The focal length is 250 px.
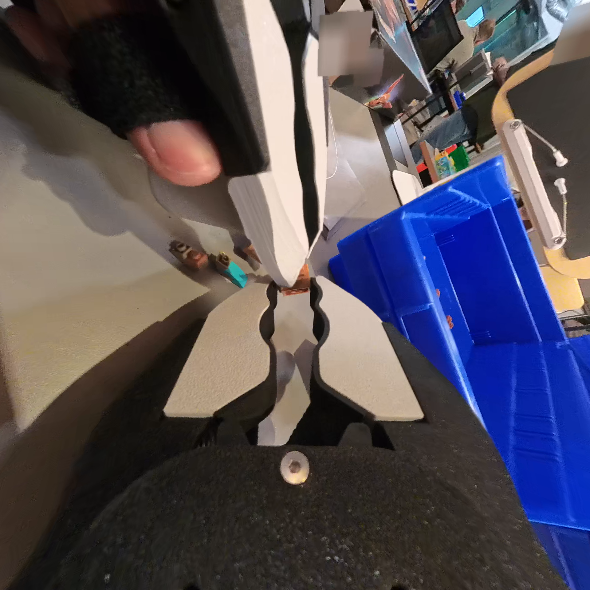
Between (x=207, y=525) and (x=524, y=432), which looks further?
(x=524, y=432)

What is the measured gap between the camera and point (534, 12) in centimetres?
429.7

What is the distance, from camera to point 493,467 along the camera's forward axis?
5.4 centimetres

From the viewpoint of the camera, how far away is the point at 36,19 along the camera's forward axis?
78 mm

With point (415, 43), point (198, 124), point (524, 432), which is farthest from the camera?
point (415, 43)

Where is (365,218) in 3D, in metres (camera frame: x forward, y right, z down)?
(0.303, 0.086, -0.094)

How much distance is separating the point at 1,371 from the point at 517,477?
0.286 meters

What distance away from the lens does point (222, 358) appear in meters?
0.078

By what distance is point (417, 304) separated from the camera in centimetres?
16.2

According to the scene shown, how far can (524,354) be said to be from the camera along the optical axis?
321 millimetres

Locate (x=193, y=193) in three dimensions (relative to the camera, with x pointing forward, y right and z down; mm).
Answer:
(94, -38, -38)

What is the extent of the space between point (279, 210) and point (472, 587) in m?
0.091

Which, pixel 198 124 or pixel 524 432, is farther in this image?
pixel 524 432

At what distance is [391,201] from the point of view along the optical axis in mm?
385

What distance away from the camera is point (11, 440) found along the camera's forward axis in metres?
0.079

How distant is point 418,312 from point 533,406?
18.0 centimetres

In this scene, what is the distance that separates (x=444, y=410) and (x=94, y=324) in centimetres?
12.7

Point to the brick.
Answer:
(295, 289)
